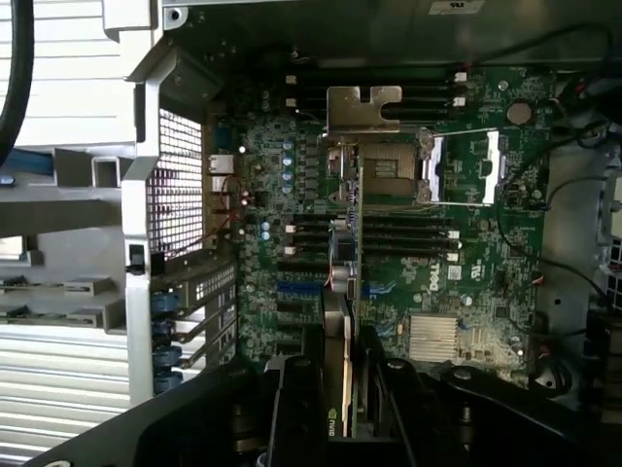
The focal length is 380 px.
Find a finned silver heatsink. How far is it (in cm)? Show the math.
Location: (434, 340)
Edge pixels: (431, 362), (434, 315)
Size in pixels = √((434 − 431)² + (362 − 315)²) = 47 px
Physical size ≈ 4.6 cm
Depth = focal length × physical size / size in pixels = 380 × 4.6 / 47 = 37.2 cm
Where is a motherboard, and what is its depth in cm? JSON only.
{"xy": [466, 283], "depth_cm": 35.3}
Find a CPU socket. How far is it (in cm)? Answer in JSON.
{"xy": [393, 171], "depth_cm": 35.2}
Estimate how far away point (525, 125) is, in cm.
33.0
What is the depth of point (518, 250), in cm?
33.9
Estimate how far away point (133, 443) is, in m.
0.07
